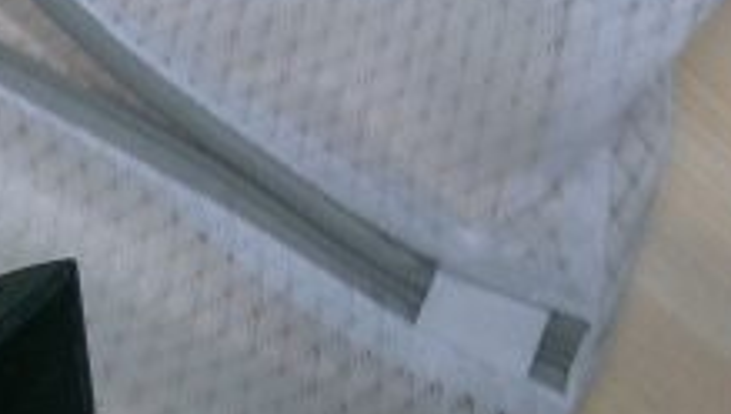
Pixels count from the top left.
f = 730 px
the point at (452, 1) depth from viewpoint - 16.2 cm
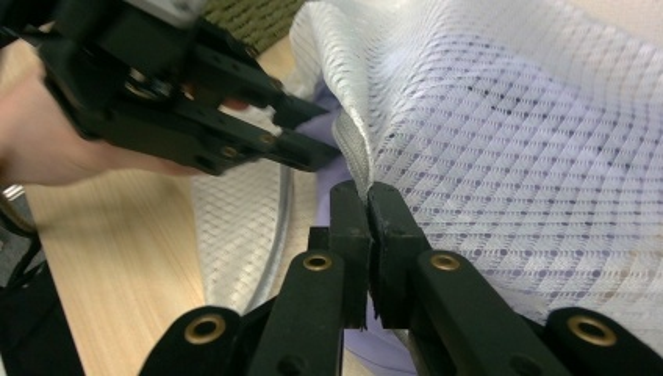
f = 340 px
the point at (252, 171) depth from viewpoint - 24.4 cm
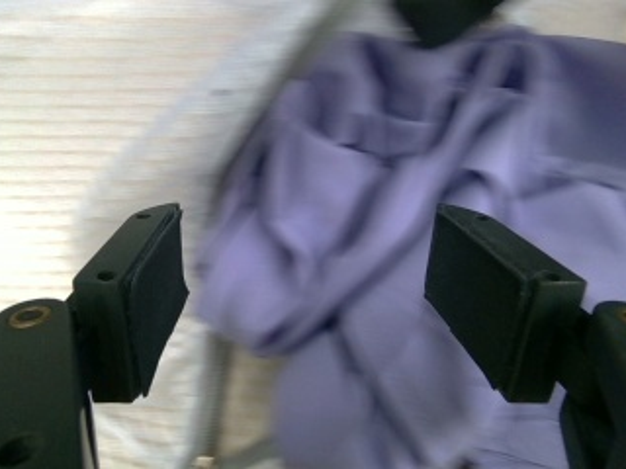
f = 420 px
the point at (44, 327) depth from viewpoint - 6.0 cm
